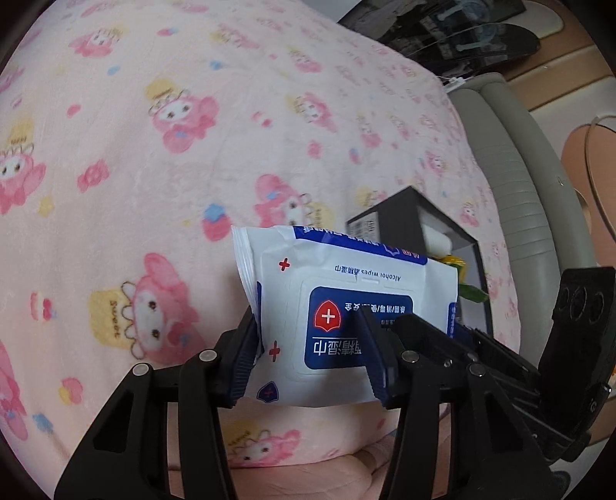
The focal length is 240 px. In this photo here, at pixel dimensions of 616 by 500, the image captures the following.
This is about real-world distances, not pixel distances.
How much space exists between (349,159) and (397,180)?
144 mm

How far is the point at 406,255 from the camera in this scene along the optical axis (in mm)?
142

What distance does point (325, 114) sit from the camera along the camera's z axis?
33.5 centimetres

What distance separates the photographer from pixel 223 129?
216mm

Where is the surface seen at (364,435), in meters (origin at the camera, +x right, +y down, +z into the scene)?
(0.078, 0.249, 0.239)

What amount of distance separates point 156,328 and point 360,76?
70.4 cm

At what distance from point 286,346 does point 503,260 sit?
846 mm

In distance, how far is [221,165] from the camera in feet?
0.679

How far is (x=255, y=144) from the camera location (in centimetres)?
23.6

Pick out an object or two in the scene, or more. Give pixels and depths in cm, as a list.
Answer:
- pink cartoon-print blanket [173, 173]: 17.6 cm
- box [404, 215]: 24.4 cm

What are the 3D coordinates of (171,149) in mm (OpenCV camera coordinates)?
(-125, -94, 178)

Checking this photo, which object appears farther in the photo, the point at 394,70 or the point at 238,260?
the point at 394,70

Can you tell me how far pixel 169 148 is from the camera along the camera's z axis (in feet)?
0.582

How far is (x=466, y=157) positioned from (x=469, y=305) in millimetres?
619

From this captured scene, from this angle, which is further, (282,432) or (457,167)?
(457,167)

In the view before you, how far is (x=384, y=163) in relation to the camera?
16.42 inches

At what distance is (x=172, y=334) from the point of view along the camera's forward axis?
0.483 feet

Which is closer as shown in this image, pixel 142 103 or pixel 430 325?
pixel 430 325
